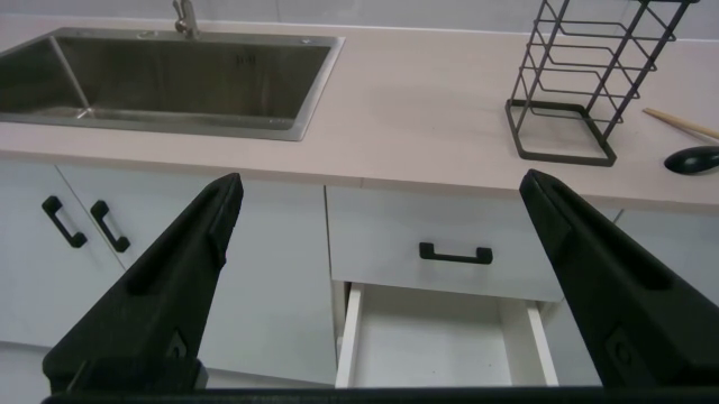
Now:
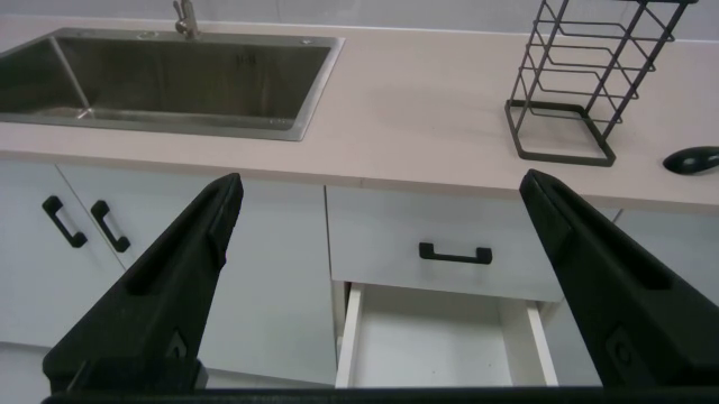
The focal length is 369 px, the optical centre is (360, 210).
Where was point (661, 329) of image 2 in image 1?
on the gripper
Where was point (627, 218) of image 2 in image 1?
[628, 218]
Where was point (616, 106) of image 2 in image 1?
[616, 105]
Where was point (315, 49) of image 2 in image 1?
[314, 49]
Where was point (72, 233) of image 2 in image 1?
[72, 234]
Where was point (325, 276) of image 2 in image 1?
[324, 277]
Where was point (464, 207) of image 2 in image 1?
[464, 207]
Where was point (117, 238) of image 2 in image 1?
[117, 238]
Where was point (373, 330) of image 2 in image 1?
[373, 330]
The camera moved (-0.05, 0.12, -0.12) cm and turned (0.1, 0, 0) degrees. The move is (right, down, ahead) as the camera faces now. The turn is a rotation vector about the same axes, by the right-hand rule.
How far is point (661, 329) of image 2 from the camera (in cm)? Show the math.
Match in image 1: it moves with the camera, so can't triangulate
Depth ≈ 7.0 cm
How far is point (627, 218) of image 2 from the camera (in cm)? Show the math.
Match in image 1: (628, 218)
Lens distortion: small
Corrected for the turn = (628, 218) rotated by (-0.1, 0, 0) degrees = (628, 219)
Parallax in x = 628 - 627 = 1 px, too small to triangulate
Depth ≈ 46.0 cm
